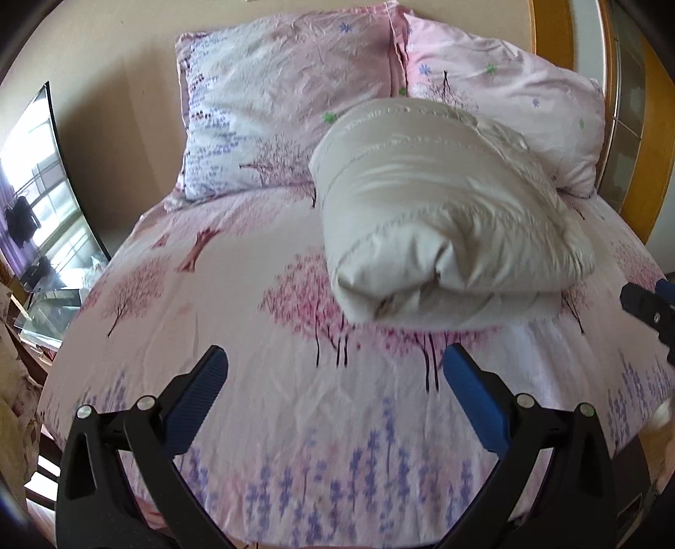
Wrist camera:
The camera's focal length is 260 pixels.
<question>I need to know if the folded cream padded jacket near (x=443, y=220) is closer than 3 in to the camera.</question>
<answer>nope</answer>
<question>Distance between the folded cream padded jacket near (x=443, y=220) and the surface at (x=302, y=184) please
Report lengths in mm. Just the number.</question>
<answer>378</answer>
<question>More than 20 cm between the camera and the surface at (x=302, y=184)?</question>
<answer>yep</answer>
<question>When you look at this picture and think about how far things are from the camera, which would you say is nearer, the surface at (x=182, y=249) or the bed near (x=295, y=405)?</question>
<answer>bed near (x=295, y=405)</answer>
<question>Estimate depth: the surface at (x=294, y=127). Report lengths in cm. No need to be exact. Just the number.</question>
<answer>40</answer>
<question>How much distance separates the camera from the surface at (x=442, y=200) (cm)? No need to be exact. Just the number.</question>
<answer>14</answer>
